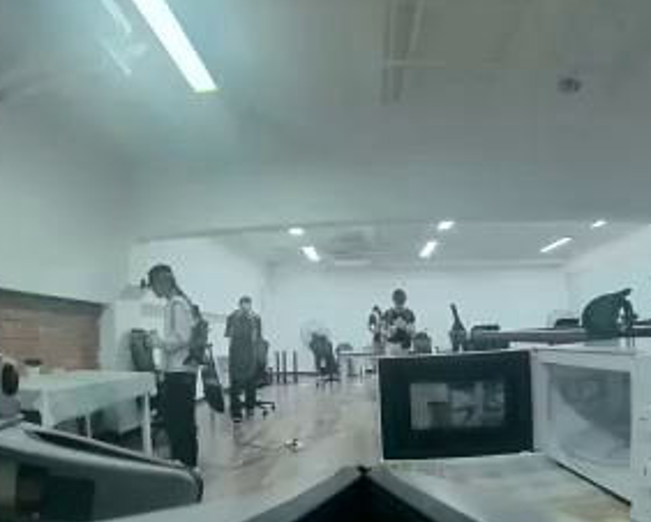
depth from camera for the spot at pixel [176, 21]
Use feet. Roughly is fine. 6 feet
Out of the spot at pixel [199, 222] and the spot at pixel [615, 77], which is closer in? The spot at pixel [615, 77]
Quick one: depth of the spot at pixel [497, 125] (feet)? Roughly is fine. 10 feet
